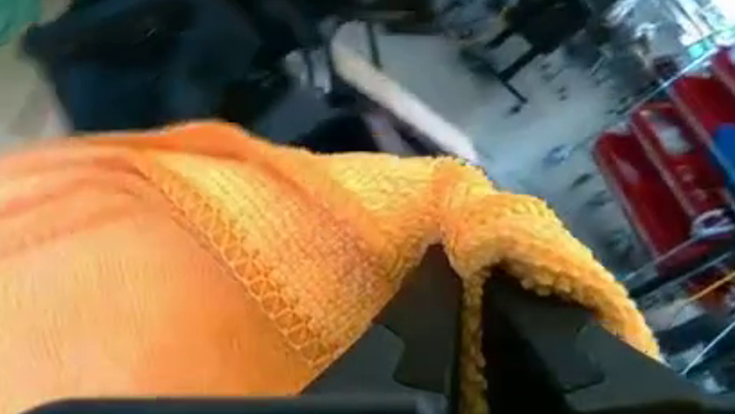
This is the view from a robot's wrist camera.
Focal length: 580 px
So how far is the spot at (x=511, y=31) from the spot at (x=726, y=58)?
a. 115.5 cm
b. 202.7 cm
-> a
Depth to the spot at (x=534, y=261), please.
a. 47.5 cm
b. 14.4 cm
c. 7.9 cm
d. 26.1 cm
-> c
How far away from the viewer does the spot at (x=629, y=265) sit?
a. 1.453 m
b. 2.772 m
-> b
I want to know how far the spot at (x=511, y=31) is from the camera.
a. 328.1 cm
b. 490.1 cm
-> a
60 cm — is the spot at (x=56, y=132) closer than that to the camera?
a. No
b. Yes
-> b
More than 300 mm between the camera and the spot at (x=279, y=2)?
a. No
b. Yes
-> a
